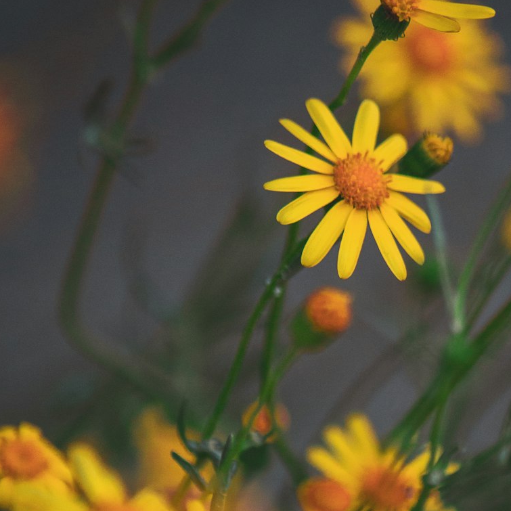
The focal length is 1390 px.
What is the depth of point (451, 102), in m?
0.29
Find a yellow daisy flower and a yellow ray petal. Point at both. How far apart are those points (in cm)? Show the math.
Yellow daisy flower: at (354, 190), depth ~ 18.6 cm
Yellow ray petal: at (455, 9), depth ~ 17.9 cm
Difference across the image ~ 2.6 cm
Depth difference = 18.6 - 17.9 = 0.7 cm
Distance = sqrt(difference across the image**2 + depth difference**2) = sqrt(2.6**2 + 0.7**2) = 2.7 cm
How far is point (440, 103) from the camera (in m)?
0.29
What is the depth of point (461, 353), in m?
0.20
